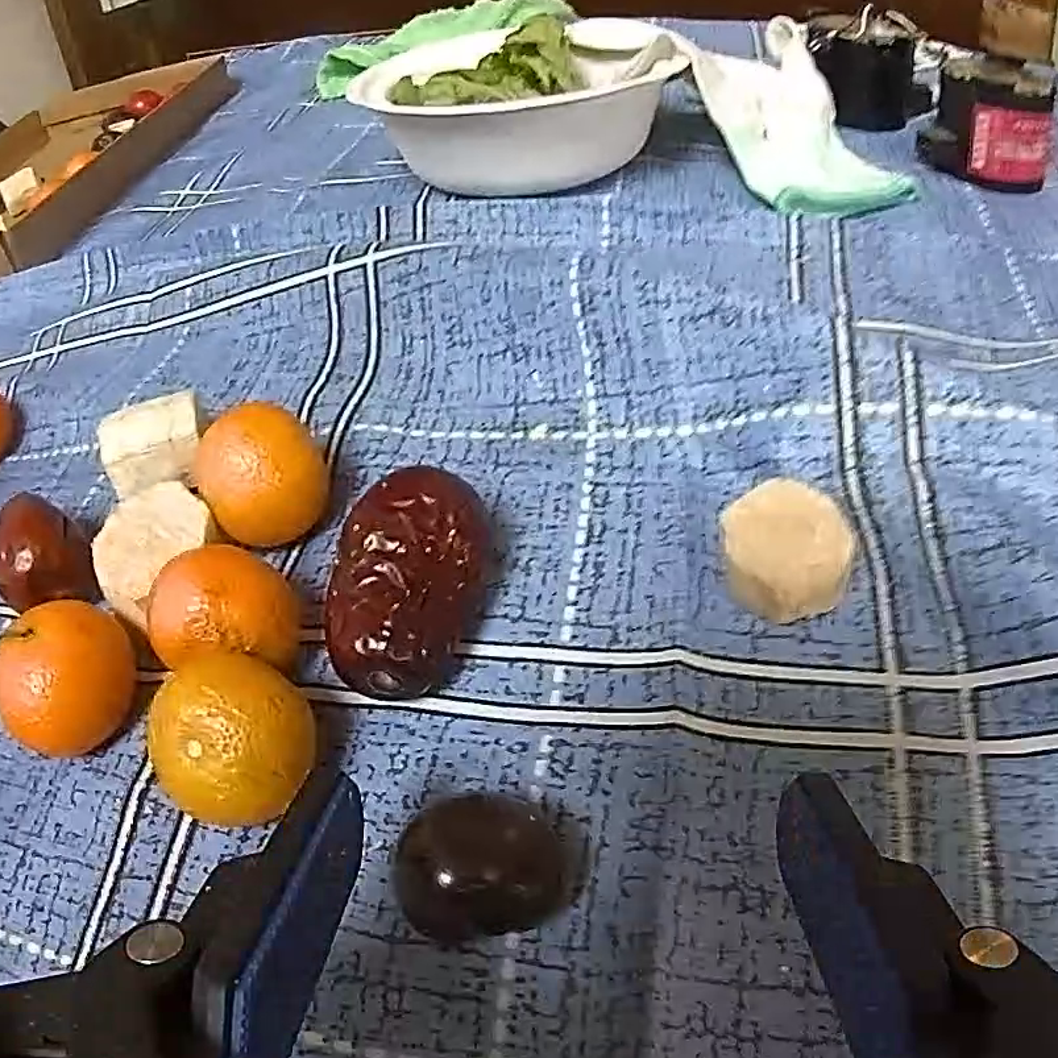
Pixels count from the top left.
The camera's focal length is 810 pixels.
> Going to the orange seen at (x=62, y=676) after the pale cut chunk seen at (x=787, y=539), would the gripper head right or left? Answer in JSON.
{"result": "left"}
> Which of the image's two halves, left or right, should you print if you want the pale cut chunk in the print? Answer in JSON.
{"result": "right"}
